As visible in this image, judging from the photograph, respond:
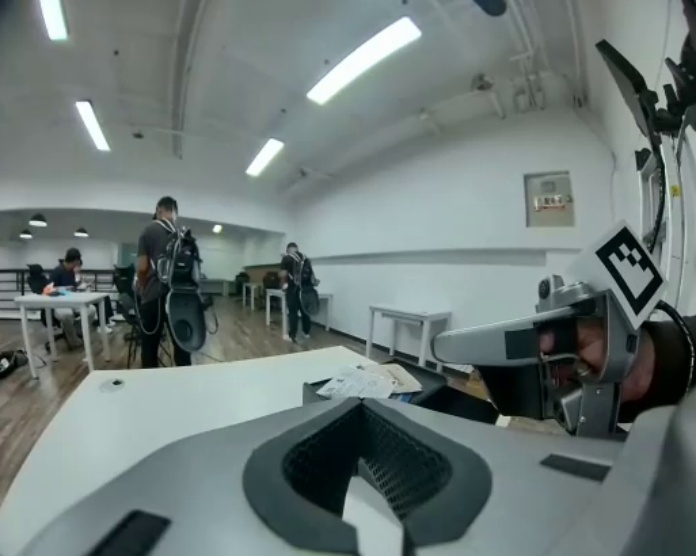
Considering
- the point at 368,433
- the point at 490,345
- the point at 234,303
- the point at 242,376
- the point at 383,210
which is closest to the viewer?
the point at 368,433

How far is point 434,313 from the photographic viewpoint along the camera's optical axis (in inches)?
77.09

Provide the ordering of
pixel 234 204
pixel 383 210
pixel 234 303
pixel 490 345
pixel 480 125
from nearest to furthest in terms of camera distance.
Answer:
pixel 490 345 → pixel 480 125 → pixel 383 210 → pixel 234 204 → pixel 234 303

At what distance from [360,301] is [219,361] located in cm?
215.3

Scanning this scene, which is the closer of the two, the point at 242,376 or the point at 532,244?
the point at 242,376

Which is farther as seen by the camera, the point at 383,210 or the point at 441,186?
the point at 383,210

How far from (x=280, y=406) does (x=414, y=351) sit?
2459 mm

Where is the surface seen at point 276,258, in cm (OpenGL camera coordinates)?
(-188.3, 53.3, -527.5)

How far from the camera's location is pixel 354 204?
3403mm

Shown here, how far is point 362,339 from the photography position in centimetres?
317.2

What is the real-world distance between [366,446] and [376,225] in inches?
122.11

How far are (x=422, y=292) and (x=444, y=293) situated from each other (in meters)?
0.29

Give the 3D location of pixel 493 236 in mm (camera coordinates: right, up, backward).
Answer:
(1489, 459, -1845)

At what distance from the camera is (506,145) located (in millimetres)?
1703

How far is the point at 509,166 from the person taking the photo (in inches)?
66.97

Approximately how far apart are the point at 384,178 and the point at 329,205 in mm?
1334

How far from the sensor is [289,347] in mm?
2775

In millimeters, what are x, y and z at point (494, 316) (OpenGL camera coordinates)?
(1509, -374, -1805)

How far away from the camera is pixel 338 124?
8.672ft

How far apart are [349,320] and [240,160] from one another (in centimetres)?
367.4

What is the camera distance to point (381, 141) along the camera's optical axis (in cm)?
284.2

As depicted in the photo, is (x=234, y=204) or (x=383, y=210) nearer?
(x=383, y=210)

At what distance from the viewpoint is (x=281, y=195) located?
185.99 inches
